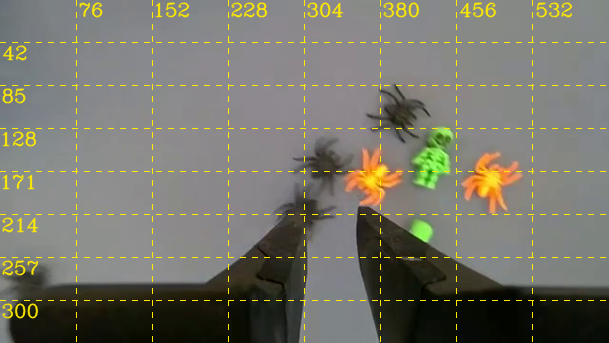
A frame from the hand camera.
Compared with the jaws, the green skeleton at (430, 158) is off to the right.
